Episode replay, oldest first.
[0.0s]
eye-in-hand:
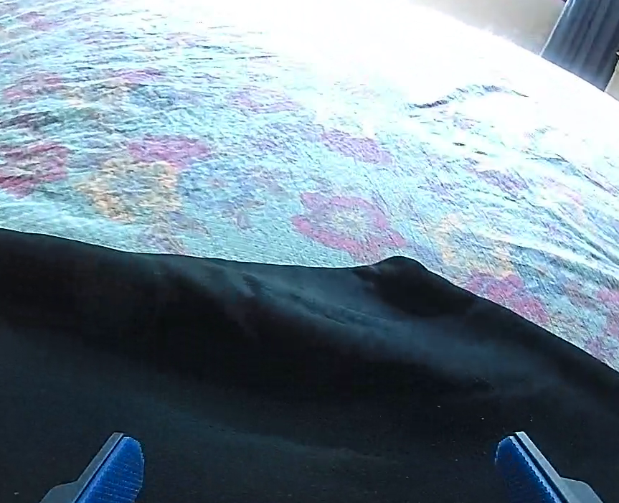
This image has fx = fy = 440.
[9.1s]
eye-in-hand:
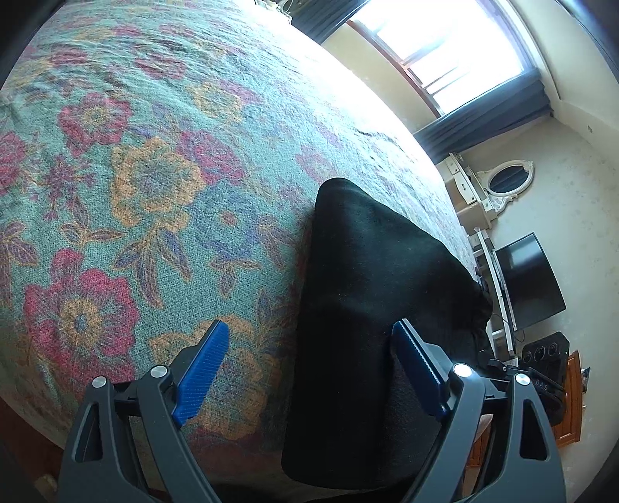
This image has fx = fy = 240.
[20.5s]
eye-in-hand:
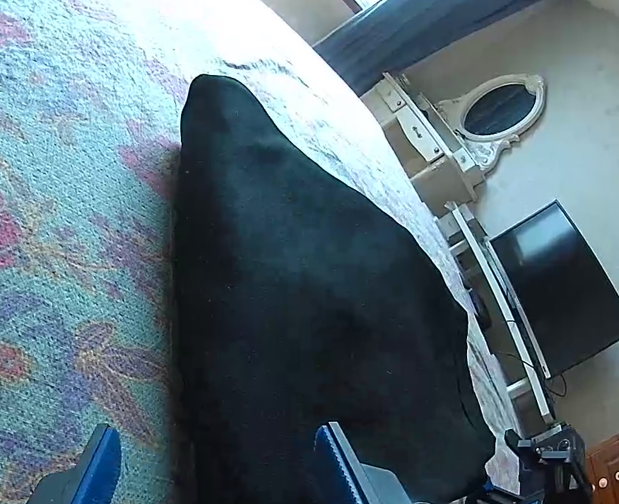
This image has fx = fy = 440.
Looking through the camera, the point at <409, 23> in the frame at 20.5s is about 2823 millimeters away.
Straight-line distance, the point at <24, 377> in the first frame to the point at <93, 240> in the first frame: 103 millimeters.
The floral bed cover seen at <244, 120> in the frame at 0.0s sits 389 millimeters from the camera.
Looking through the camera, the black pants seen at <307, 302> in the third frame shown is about 181 millimeters away.
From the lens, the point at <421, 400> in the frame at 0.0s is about 189 millimeters away.
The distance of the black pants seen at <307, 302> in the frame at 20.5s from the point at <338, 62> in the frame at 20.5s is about 3133 millimeters.
